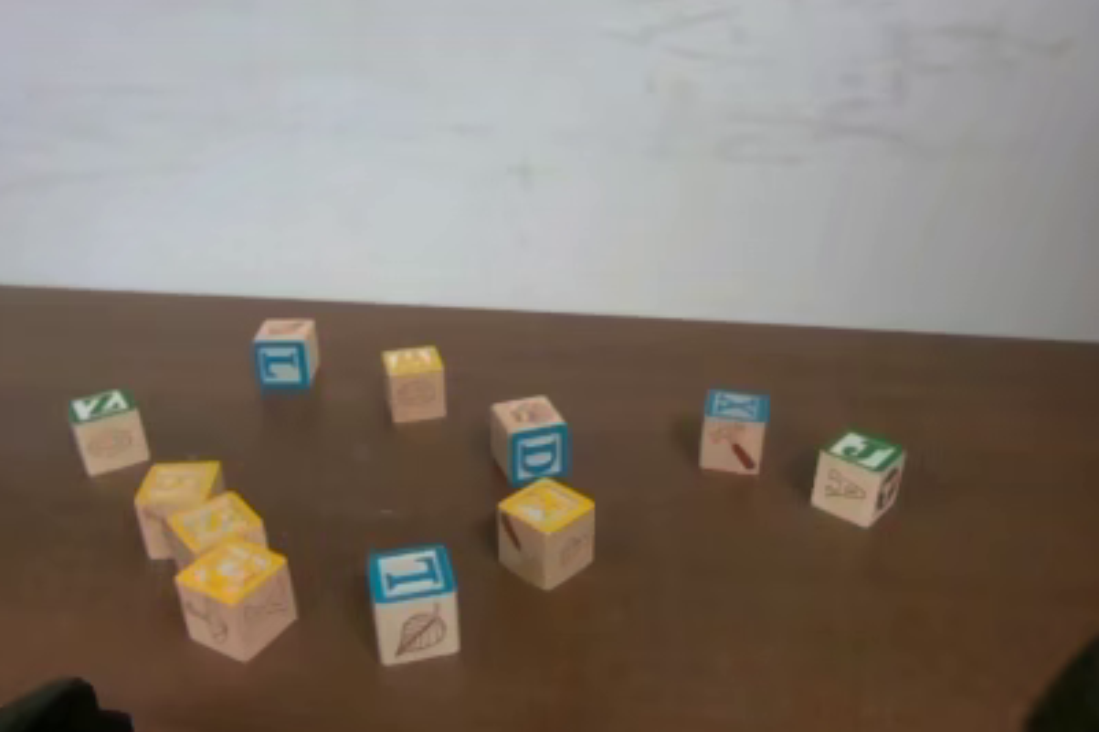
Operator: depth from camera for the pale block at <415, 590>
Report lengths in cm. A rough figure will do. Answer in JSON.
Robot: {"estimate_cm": 32}
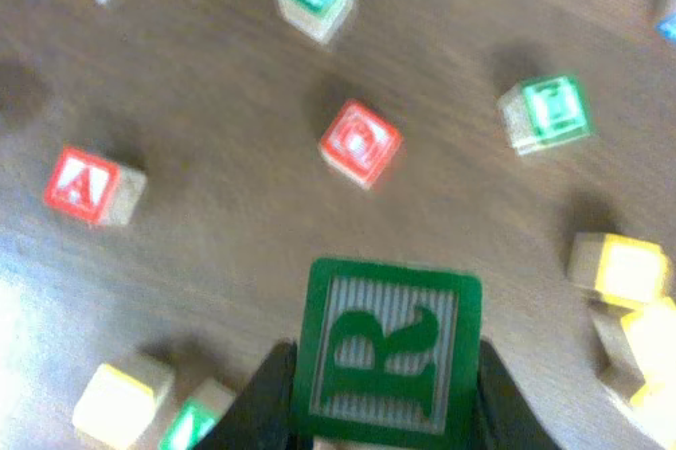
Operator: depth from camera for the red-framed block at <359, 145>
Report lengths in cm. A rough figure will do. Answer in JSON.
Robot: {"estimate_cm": 22}
